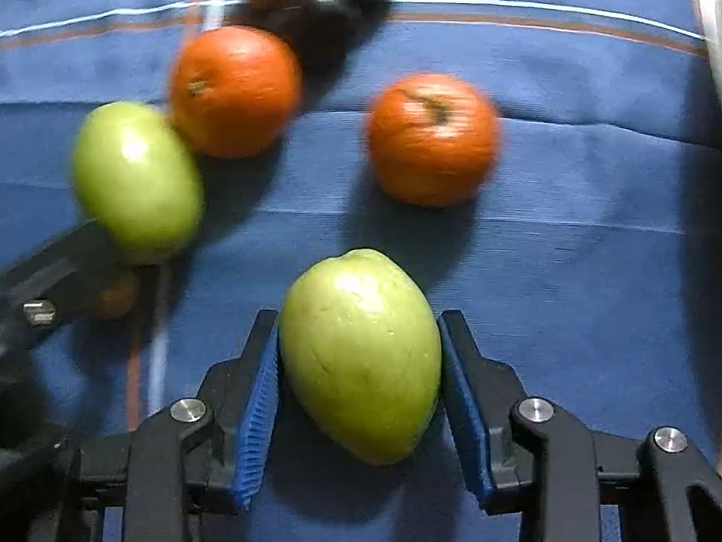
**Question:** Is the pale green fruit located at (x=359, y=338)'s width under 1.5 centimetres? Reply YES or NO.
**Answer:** NO

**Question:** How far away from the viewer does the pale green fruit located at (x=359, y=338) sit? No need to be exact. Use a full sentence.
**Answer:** The camera is separated from the pale green fruit located at (x=359, y=338) by 10 centimetres.

